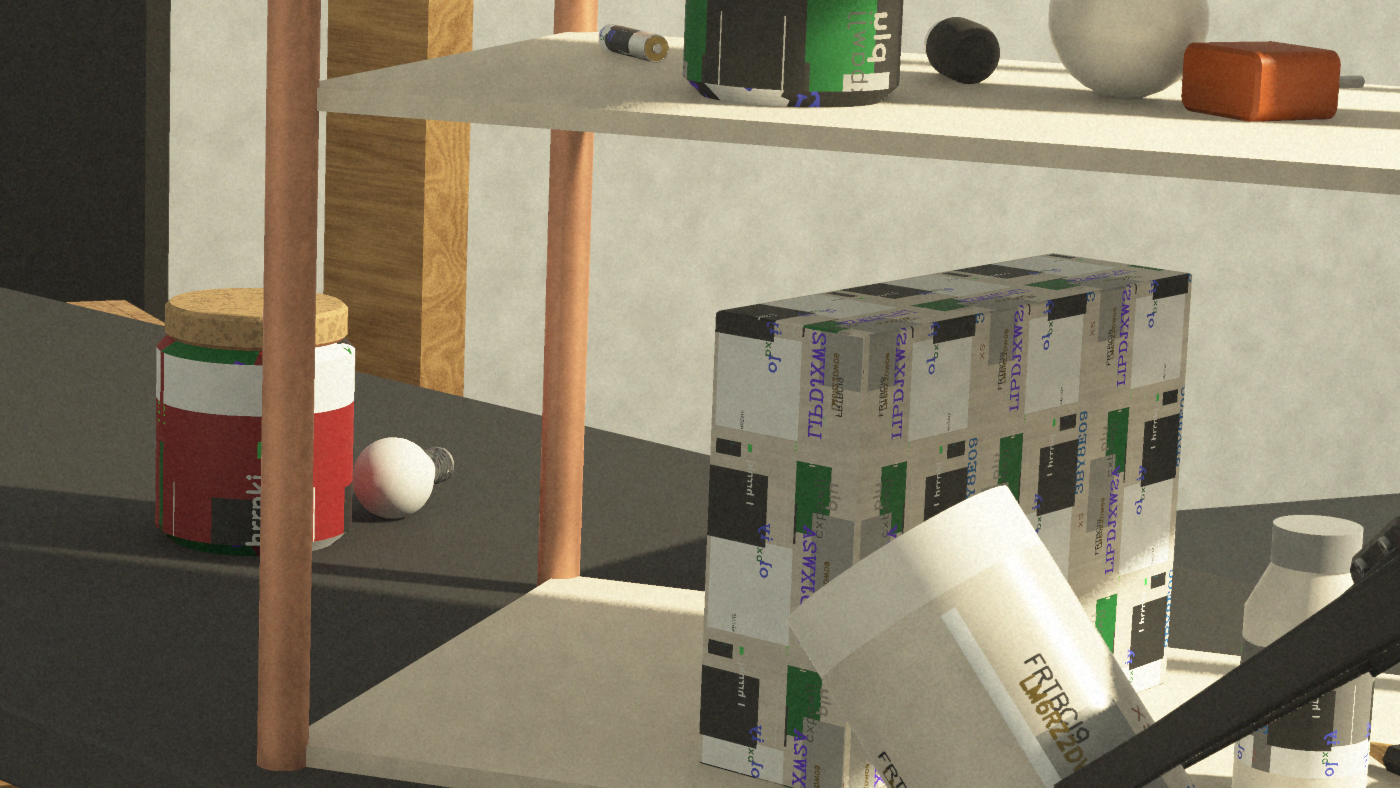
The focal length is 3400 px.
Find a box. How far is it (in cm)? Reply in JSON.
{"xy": [916, 440], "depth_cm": 114.1}
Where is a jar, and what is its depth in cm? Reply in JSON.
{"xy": [229, 421], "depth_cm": 145.6}
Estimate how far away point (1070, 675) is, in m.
0.713
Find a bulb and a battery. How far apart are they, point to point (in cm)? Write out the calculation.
Bulb: at (398, 476), depth ≈ 153.3 cm
Battery: at (633, 43), depth ≈ 127.1 cm
Gap in the image plane ≈ 20.2 cm
Depth gap = 153.3 - 127.1 = 26.2 cm
Total distance = sqrt(gap in the image plane^2 + depth gap^2) = sqrt(20.2^2 + 26.2^2) = 33.1 cm
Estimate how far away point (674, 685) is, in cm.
127.2
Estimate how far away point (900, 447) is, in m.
1.134
